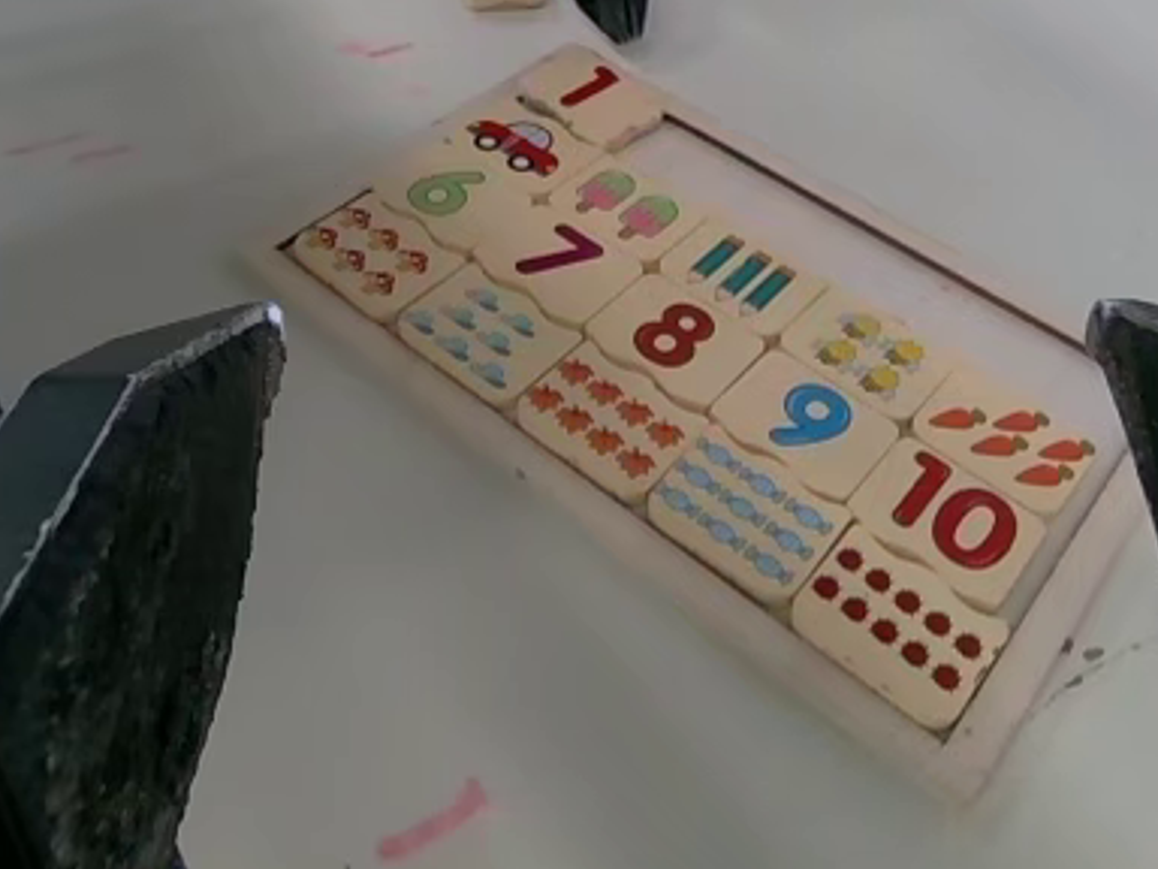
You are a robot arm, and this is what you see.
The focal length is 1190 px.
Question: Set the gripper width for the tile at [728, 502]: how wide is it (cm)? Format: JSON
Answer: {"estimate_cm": 3.4}

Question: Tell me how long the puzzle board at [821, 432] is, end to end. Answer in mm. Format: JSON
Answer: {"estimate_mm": 193}

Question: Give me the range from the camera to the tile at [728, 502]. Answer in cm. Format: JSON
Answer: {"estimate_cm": 24.3}

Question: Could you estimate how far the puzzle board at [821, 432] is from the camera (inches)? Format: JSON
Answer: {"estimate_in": 10.1}

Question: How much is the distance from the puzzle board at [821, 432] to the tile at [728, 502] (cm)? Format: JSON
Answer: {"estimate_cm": 2.9}

